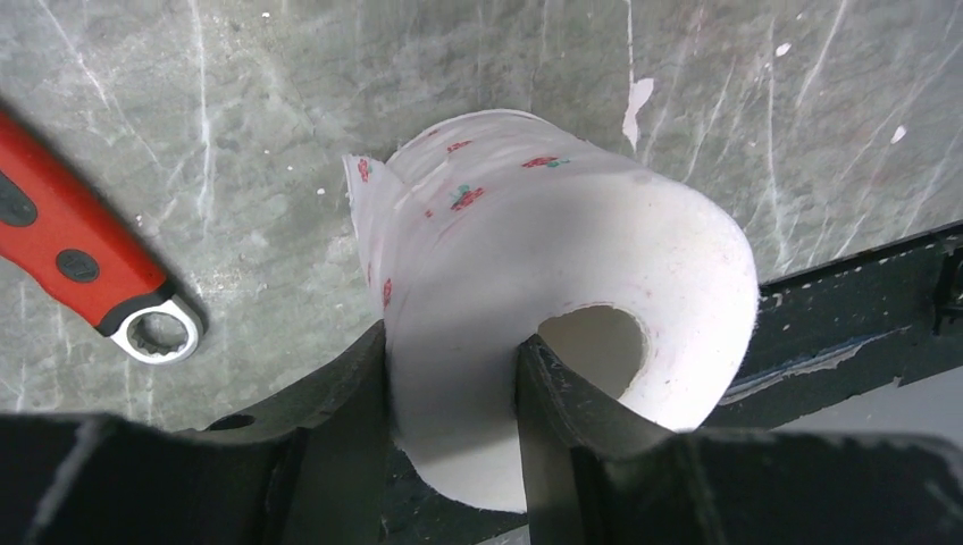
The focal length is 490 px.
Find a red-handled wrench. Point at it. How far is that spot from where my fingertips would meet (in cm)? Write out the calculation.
Where the fingertips would meet: pixel (459, 333), depth ~ 14.9 cm
Red-handled wrench: pixel (68, 243), depth ~ 17.9 cm
Forward = object depth - fingertip depth = 17.9 - 14.9 = 3.0 cm
Right of the fingertips ~ -14.6 cm
Down from the fingertips ~ -2.9 cm
Distance = sqrt(forward**2 + right**2 + down**2) = sqrt(3.0**2 + (-14.6)**2 + (-2.9)**2) = 15.2 cm
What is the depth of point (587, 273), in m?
0.12
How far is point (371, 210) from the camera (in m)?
0.19
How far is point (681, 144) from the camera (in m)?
0.25
